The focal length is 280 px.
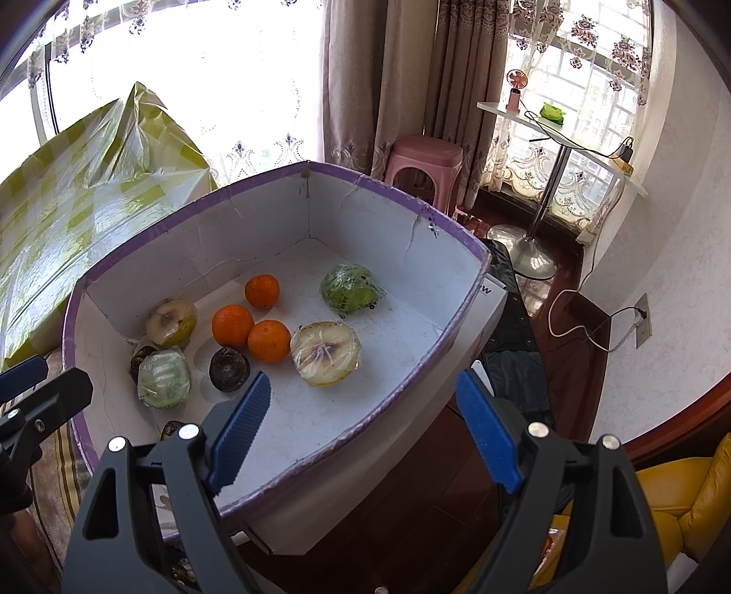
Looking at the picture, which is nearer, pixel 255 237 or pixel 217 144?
pixel 255 237

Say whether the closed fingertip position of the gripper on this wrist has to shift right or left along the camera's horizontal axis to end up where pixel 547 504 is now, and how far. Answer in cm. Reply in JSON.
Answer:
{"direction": "right", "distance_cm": 4.1}

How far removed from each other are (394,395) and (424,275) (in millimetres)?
175

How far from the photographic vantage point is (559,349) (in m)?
0.939

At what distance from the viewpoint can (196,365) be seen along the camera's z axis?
244 millimetres

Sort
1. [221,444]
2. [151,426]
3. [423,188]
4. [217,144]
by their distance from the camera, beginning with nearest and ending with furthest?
1. [221,444]
2. [151,426]
3. [217,144]
4. [423,188]

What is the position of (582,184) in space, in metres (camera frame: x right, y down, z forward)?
(1.226, -0.655, 1.127)

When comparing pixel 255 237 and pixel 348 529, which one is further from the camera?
pixel 348 529

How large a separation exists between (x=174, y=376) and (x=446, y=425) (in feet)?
2.607

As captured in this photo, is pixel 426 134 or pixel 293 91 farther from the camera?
pixel 426 134

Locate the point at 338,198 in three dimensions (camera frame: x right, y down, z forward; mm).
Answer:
(-30, -118, 309)

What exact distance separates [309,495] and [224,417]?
15.2 centimetres

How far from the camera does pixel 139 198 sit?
25.7 centimetres

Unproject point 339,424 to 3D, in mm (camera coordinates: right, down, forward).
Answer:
(-21, 104, 222)

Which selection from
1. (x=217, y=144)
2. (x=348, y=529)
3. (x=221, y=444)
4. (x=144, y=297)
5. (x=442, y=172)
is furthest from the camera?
(x=442, y=172)

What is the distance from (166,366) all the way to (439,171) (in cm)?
105.4

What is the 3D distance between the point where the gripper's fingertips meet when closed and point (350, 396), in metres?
0.122

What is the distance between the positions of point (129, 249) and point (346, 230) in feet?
0.804

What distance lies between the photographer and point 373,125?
0.918m

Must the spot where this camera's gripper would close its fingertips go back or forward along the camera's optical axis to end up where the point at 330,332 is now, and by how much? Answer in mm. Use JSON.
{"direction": "forward", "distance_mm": 117}

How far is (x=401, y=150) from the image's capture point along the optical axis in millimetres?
992

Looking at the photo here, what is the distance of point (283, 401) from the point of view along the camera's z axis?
0.231m

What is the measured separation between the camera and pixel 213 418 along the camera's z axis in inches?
2.99

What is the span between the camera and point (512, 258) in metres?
1.252

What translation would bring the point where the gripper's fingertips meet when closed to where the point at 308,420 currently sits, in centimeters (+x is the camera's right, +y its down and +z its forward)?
(-4.9, 6.5, 9.3)

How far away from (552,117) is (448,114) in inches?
20.92

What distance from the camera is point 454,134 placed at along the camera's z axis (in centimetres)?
119.2
